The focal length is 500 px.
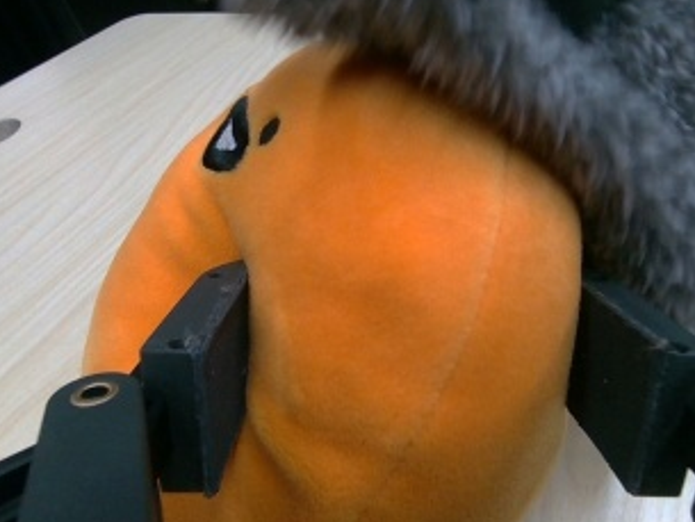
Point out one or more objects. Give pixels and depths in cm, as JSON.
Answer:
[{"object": "toy", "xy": [388, 288], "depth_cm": 7.0}]

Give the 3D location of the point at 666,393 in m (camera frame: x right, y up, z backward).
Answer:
(0.043, -0.018, -0.064)

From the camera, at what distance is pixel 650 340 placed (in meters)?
0.066

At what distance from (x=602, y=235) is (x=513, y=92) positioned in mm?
31

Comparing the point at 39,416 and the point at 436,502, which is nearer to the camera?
the point at 436,502

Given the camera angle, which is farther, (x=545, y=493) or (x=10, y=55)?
(x=10, y=55)

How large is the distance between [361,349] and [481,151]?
34 mm

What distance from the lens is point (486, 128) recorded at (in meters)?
0.074

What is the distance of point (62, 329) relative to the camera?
0.730ft

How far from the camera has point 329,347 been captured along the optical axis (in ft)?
0.238

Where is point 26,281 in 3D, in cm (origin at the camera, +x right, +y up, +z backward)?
(-16.2, -1.0, -25.1)

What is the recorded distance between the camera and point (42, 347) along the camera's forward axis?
0.709 ft

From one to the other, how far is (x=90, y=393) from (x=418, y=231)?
0.049 metres

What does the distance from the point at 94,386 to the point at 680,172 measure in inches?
4.25

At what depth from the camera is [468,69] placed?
0.070 metres

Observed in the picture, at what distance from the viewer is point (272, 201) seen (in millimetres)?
83

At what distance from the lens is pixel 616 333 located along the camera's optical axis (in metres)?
0.074

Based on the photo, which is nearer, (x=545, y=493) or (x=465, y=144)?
(x=465, y=144)
